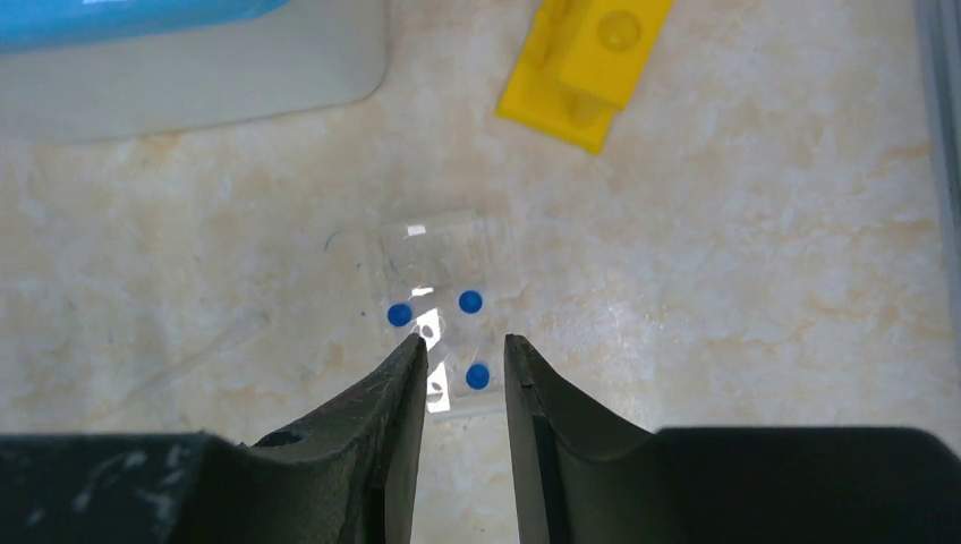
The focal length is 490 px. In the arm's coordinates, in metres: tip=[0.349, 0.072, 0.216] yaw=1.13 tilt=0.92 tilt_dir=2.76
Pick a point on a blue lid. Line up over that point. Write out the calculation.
Blue lid: pixel (41, 23)
Where the gripper would land: (495, 318)
Error right in the image ≈ -0.153 m
Error up in the image ≈ 0.111 m
Image right, in the arm's axes = (cos(yaw), sin(yaw)) = (cos(1.13), sin(1.13)) = (0.427, 0.904)
Image up, in the arm's axes = (-sin(yaw), cos(yaw)) = (-0.904, 0.427)
Move = error right × image right + error up × image up = -0.153 × (0.427, 0.904) + 0.111 × (-0.904, 0.427) = (-0.166, -0.091) m
New position = tip + move = (0.349, 0.072) + (-0.166, -0.091) = (0.183, -0.019) m
Distance to move = √((-0.166)² + (-0.091)²) = 0.189 m
Already lined up (within 0.02 m)? 0.189 ≥ 0.02, so no
